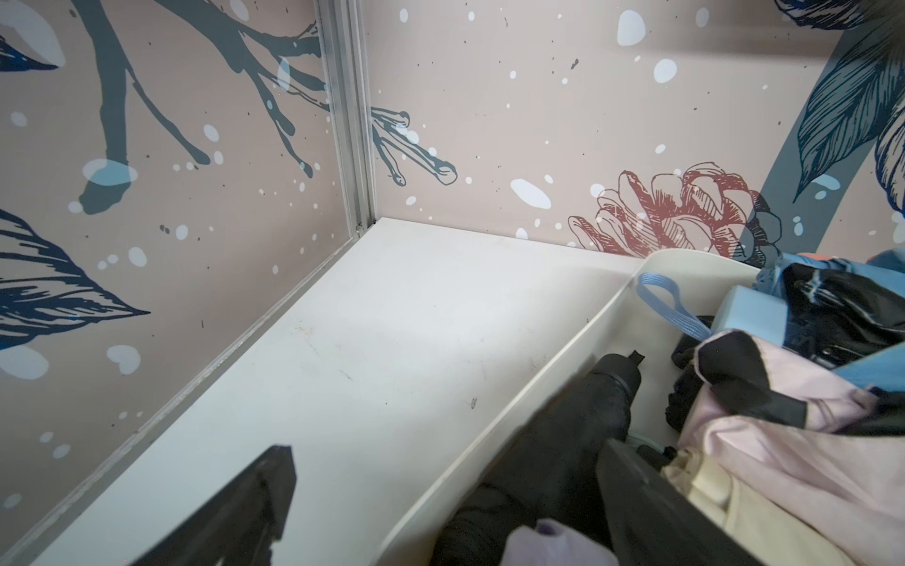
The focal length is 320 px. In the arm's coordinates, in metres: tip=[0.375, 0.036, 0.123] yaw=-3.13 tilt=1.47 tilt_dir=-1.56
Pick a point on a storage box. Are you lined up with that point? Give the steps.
Storage box: pixel (554, 386)
Spot straight below the gripper: (442, 541)
Offset right in the picture ≈ 0.063 m
Offset up in the picture ≈ 0.069 m
Picture right, in the arm's axes = (cos(yaw), sin(yaw)) = (cos(-3.13), sin(-3.13)) = (-1.000, -0.012)
Picture up, in the arm's axes = (-sin(yaw), cos(yaw)) = (0.012, -1.000)
Move = offset right * picture right + offset up * picture up = 0.063 * (-1.000, -0.012) + 0.069 * (0.012, -1.000) = (-0.062, -0.070) m
Goal = tip + move = (0.375, 0.036) + (-0.062, -0.070) = (0.313, -0.034) m
Distance to move = sqrt((-0.062)^2 + (-0.070)^2) = 0.094 m
Lined up (within 0.02 m)? 0.094 >= 0.02, so no
